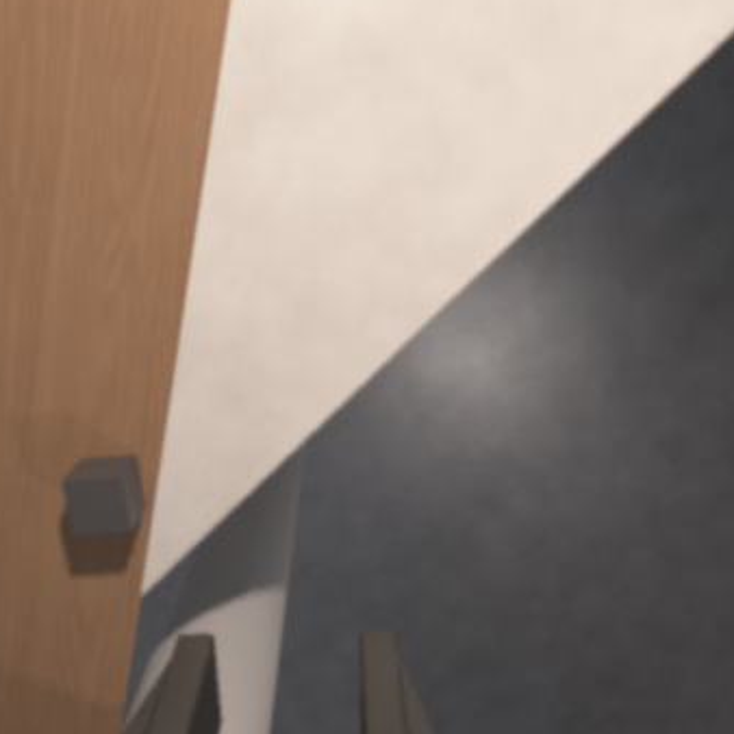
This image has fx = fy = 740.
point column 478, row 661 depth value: 113.3 cm
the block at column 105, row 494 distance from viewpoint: 33.5 cm
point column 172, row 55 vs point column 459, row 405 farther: Point column 459, row 405
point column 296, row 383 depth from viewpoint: 35.4 cm
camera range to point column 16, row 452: 35.8 cm
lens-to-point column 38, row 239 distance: 33.3 cm
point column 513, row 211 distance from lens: 33.8 cm
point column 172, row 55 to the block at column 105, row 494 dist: 19.3 cm
